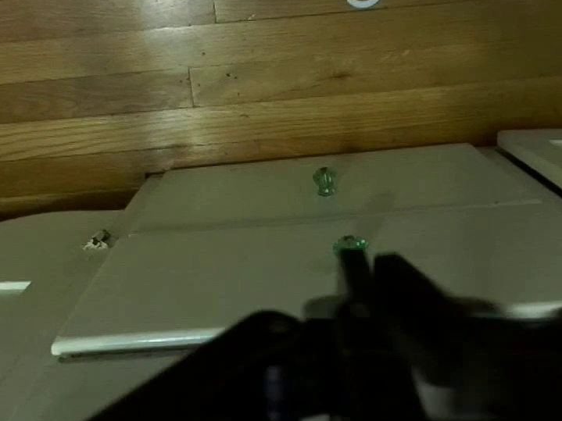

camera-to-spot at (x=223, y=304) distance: 456 millimetres.
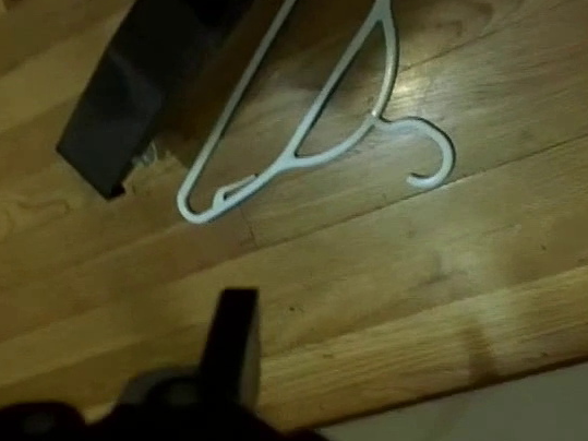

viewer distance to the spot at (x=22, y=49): 913 millimetres.
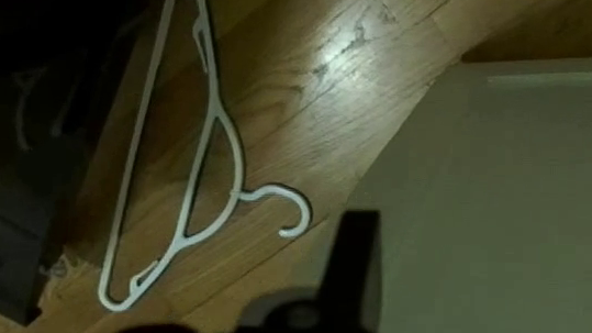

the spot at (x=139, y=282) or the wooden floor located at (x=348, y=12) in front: The wooden floor located at (x=348, y=12).
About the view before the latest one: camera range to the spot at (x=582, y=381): 694 millimetres.
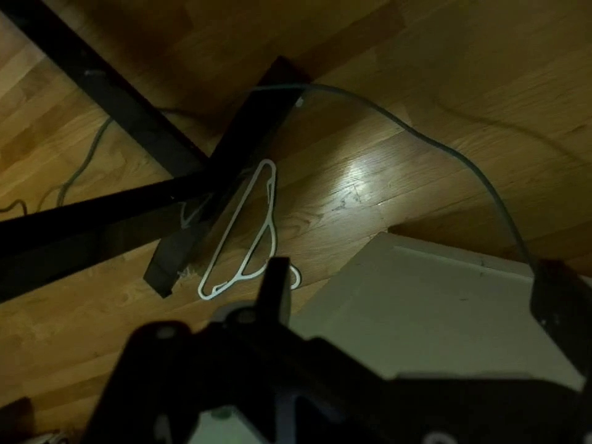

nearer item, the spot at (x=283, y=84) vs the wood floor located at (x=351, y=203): The spot at (x=283, y=84).
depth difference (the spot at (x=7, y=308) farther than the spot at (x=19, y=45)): 371 millimetres.
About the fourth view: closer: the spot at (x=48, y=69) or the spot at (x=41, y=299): The spot at (x=48, y=69).
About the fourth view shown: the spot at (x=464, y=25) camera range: 783 millimetres.
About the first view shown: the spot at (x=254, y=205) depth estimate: 676 millimetres.
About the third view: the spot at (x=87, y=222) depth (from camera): 1035 millimetres.
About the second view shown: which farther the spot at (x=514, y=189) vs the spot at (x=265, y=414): The spot at (x=265, y=414).
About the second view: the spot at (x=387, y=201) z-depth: 792 millimetres.
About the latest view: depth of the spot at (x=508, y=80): 774 millimetres.
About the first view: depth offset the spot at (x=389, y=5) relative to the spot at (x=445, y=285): 358 millimetres.
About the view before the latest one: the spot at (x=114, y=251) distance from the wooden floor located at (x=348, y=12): 423 millimetres.
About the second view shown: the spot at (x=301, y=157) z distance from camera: 814 millimetres.
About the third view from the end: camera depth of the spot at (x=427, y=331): 811 millimetres.
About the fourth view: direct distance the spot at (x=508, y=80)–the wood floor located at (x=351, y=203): 378 millimetres.
